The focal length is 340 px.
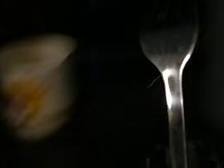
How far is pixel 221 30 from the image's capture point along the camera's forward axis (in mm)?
320

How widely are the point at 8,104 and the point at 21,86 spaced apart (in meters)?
0.024

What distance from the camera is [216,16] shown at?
1.041 feet

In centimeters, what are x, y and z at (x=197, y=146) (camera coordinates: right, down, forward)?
(2.4, 1.8, 9.2)

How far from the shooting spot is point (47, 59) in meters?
0.366

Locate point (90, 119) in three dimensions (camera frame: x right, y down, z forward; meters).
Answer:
(-0.024, 0.042, 0.404)

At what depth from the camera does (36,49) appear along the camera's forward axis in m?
0.386

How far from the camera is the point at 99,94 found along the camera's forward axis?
43.5 cm

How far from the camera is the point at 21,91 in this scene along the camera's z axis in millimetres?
335

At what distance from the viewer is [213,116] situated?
0.366 meters

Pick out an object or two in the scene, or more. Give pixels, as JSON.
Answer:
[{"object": "fork", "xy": [170, 57]}]

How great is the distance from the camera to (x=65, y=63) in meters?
0.359
